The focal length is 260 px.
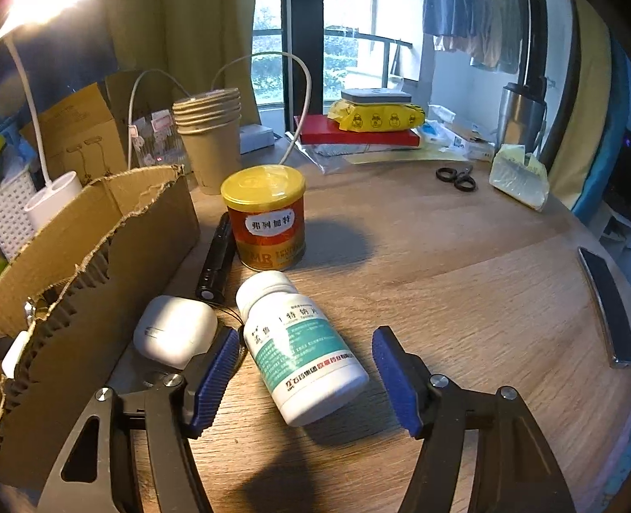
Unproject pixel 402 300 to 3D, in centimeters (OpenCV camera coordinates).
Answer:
(6.0, 3.0, 16.7)

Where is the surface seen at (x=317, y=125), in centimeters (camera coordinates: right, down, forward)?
(0.5, -19.3, 34.2)

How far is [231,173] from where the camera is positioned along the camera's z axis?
0.263m

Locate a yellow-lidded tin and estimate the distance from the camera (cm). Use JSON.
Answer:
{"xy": [266, 217], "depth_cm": 15.2}

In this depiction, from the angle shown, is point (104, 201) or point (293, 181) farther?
point (104, 201)

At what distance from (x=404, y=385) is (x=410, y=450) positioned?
0.064m

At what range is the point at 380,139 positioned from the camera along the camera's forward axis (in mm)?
329

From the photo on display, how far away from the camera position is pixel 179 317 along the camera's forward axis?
0.130 metres

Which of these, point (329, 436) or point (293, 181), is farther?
point (293, 181)

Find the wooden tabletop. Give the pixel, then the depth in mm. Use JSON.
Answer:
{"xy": [454, 290], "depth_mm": 172}

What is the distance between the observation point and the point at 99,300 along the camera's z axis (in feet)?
0.336

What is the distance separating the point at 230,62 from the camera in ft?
0.953

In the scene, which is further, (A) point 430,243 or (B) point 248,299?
(A) point 430,243

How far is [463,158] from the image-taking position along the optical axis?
0.345 meters

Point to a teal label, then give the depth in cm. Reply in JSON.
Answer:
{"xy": [299, 348], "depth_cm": 9.6}

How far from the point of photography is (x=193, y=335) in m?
0.124

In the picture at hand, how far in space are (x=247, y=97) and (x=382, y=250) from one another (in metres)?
0.327

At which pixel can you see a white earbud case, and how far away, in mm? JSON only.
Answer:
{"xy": [175, 329], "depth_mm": 124}

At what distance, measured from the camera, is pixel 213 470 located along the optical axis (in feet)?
0.283

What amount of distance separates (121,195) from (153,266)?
4.57 inches

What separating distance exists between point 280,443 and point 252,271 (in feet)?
0.401
